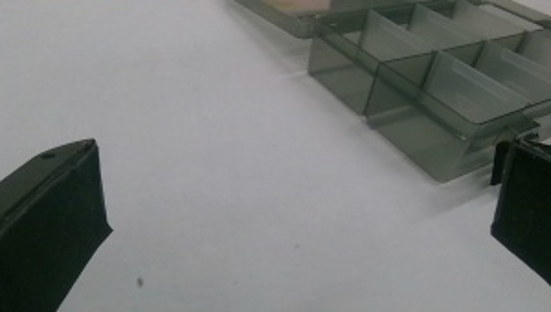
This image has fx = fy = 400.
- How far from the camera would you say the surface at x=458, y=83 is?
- approximately 9.3 inches
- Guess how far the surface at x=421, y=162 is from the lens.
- approximately 8.7 inches
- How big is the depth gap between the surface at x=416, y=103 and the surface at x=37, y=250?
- approximately 5.5 inches
